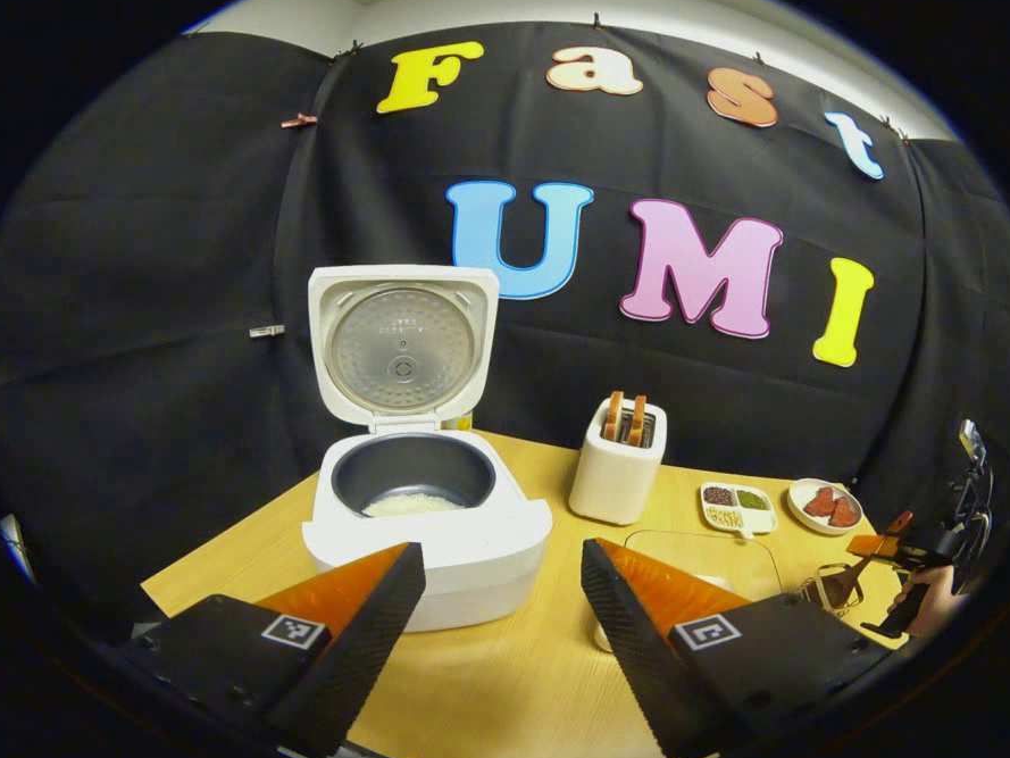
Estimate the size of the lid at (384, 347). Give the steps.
Actual size ≈ 23.2 cm
Opposite edges: (312, 347), (490, 347)
Size in pixels = 490 − 312 = 178 px
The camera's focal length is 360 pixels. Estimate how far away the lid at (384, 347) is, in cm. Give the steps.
Distance from the camera = focal length × actual size ÷ size in pixels = 360 × 23.2 ÷ 178 = 46.9 cm
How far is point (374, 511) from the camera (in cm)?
45.3
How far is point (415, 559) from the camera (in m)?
0.135
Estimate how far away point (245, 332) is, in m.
0.781
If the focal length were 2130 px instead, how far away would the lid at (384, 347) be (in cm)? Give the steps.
Distance from the camera = focal length × actual size ÷ size in pixels = 2130 × 23.2 ÷ 178 = 277.6 cm
